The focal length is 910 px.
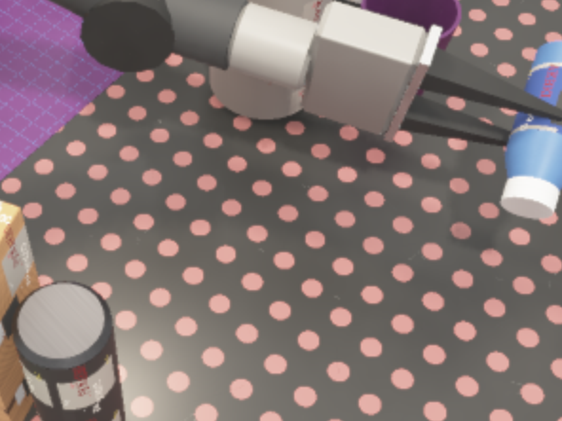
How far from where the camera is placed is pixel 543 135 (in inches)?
21.84

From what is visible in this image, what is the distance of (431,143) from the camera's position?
2.414 feet

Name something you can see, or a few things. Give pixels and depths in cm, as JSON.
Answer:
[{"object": "can", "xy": [71, 366], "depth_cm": 45.2}, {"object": "bottle", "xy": [545, 139], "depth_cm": 55.4}]

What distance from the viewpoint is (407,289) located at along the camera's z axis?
0.65 metres

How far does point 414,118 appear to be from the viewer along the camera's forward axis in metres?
0.60

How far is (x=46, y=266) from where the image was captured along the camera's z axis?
0.64m

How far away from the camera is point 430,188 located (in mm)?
709

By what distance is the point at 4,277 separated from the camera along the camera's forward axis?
1.538 feet

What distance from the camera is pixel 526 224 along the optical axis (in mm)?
696
